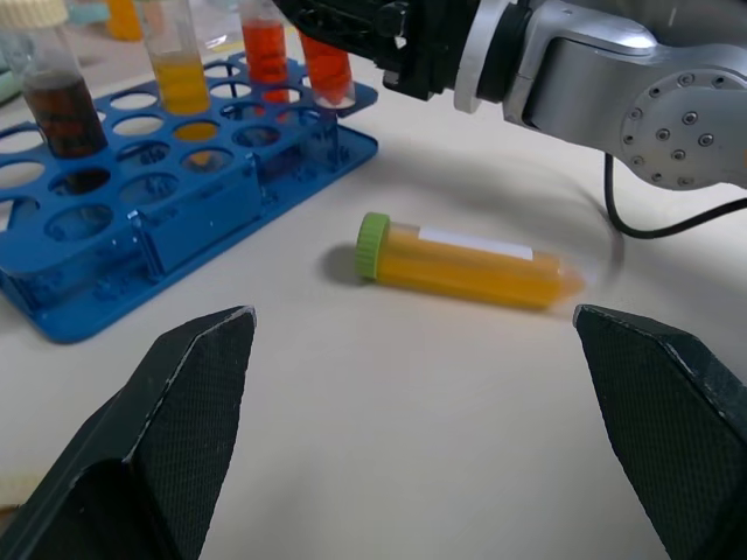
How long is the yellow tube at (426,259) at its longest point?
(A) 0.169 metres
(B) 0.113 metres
B
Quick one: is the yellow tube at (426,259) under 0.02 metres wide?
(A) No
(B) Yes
A
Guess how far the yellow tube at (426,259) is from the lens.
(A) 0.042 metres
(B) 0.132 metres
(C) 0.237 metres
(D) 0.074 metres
C
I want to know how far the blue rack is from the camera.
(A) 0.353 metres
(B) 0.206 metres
B
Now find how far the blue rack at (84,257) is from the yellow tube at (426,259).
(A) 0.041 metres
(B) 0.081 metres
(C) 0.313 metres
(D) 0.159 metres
D
